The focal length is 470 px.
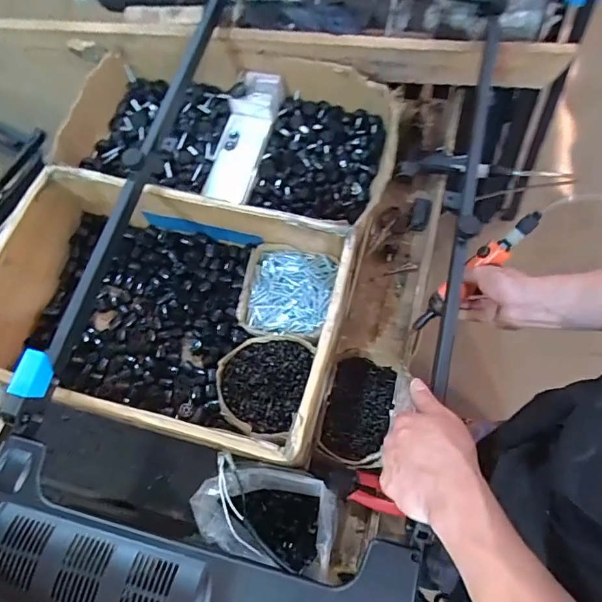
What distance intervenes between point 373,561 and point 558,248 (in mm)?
508

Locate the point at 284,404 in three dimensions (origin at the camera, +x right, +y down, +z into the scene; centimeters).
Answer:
(-2.5, 15.5, 70.7)

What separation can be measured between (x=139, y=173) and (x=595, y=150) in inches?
46.18

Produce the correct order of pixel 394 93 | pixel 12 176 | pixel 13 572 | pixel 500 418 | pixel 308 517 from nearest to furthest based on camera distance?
pixel 13 572 < pixel 308 517 < pixel 394 93 < pixel 500 418 < pixel 12 176

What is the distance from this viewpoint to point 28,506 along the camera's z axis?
51.0 cm

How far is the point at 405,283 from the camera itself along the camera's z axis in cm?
89.1

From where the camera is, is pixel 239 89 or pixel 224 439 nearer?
pixel 224 439

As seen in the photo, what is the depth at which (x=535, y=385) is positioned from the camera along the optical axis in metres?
0.922

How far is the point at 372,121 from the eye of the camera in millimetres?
914

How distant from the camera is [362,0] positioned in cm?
86.3

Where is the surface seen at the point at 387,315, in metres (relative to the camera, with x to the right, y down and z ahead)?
(0.161, 0.027, 0.878)

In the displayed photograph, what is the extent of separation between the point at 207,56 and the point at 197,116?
11.3cm

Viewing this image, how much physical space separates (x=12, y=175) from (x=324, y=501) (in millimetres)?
1494

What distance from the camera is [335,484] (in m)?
0.737

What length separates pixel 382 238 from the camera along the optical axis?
915 mm

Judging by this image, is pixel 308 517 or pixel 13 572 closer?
pixel 13 572

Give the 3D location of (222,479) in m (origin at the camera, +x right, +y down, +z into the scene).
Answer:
(-0.099, 0.226, 0.595)

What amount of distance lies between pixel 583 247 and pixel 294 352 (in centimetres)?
45.9

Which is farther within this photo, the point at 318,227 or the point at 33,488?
the point at 318,227

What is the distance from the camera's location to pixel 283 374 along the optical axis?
0.720 m

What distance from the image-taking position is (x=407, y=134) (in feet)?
3.281

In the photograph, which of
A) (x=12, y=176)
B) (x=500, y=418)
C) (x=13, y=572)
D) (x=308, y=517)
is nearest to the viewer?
(x=13, y=572)

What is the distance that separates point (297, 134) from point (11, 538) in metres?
0.777
